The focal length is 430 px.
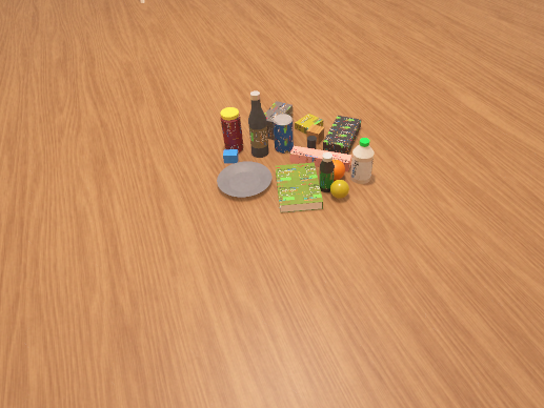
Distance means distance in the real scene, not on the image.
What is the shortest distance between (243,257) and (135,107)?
93.5 cm

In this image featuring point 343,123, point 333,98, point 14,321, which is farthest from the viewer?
point 333,98

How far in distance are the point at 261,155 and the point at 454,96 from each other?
2.766 ft

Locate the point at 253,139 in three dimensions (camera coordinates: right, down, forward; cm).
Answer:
(-6.2, -21.6, 142.9)

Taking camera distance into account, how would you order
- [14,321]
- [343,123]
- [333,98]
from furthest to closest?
[333,98], [343,123], [14,321]

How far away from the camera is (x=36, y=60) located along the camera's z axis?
2.137 m

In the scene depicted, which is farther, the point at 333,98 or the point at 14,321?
the point at 333,98

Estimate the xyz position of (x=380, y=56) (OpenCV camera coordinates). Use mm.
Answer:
(508, -692, 1988)

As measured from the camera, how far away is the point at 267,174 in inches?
54.63

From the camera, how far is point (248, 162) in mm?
1433

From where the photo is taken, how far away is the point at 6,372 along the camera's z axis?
96.7 cm

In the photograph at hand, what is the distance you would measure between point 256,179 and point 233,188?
3.28 inches

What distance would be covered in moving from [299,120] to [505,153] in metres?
0.714

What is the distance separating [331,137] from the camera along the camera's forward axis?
147.5cm

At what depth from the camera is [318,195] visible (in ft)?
4.199

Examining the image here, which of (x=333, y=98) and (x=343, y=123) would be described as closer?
(x=343, y=123)

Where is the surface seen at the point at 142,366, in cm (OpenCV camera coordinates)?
(-28.3, 35.6, 95.8)

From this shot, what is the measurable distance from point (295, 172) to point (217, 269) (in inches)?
16.20

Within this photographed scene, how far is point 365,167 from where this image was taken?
1.305 metres

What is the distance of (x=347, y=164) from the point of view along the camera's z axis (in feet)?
4.512

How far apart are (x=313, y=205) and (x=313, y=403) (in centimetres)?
55.9

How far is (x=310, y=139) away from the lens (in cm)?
143.0
